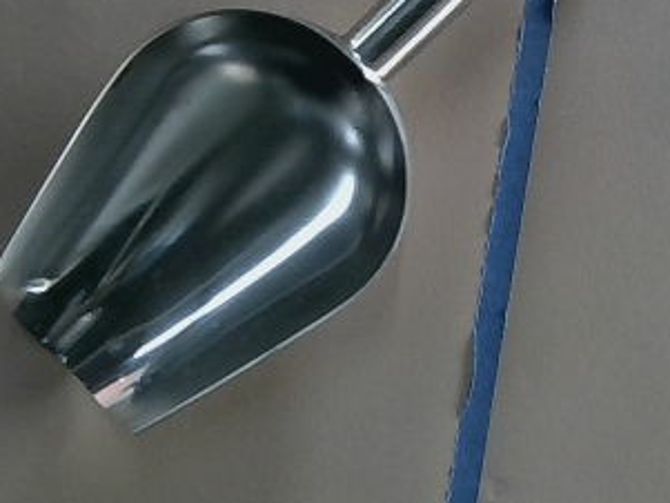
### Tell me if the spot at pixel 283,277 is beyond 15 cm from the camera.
yes

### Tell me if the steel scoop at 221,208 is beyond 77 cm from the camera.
no

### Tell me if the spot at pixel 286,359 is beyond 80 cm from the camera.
no

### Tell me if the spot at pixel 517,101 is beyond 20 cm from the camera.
yes

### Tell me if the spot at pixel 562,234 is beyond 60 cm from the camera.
no

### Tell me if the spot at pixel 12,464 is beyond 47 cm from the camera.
no

